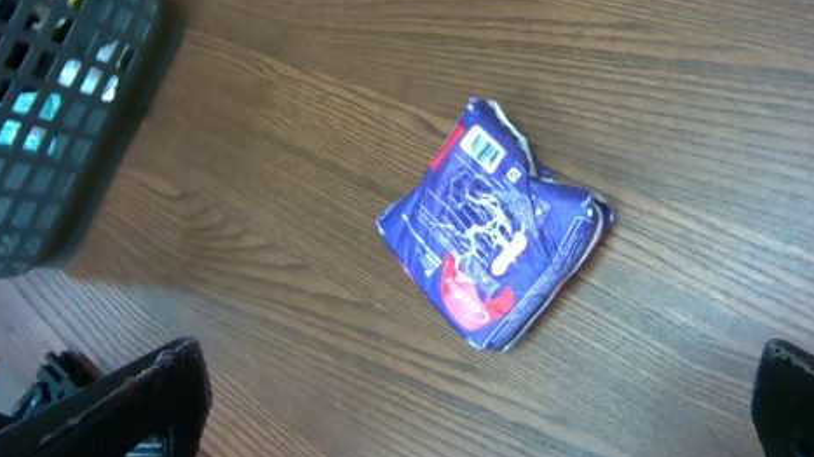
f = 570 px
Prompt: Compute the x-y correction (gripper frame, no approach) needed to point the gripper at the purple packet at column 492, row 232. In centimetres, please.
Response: Right 0.8 centimetres and down 12.2 centimetres.

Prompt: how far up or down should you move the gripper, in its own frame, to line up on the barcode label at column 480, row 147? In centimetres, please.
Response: Down 8.0 centimetres.

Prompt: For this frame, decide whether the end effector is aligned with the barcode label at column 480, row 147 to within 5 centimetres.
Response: No.

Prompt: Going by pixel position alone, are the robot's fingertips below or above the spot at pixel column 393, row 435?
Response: Above.

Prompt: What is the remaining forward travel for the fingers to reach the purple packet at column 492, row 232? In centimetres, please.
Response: 24.2 centimetres.

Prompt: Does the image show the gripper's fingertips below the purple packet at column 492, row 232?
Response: Yes.

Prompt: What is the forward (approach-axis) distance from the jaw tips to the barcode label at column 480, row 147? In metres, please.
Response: 0.284 metres.

